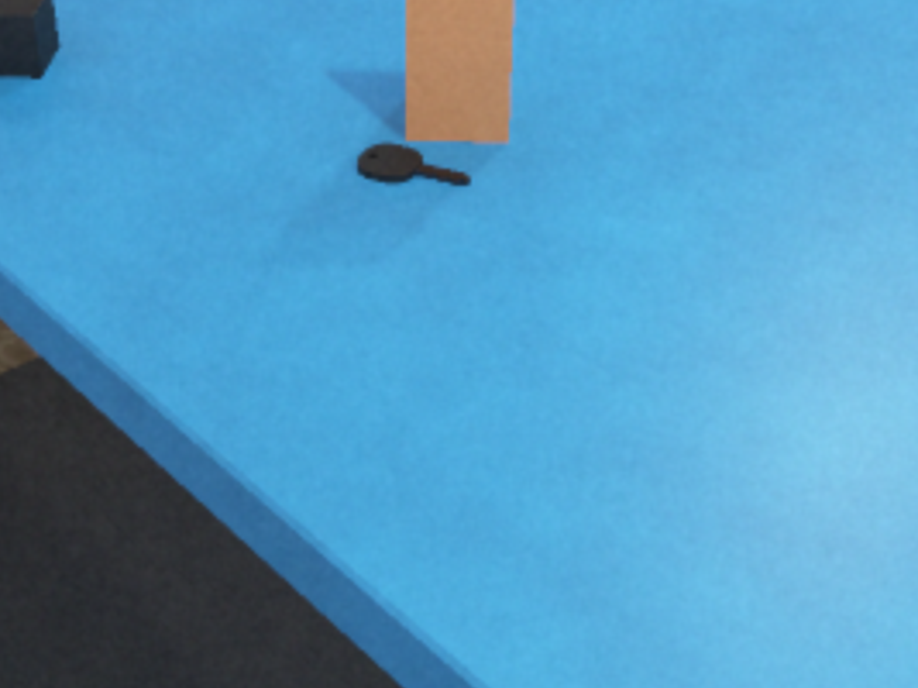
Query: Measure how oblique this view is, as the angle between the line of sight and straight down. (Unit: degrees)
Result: 53 degrees
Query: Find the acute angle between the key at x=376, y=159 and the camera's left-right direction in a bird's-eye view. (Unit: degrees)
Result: 23 degrees
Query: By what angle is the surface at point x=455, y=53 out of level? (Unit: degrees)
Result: 90 degrees
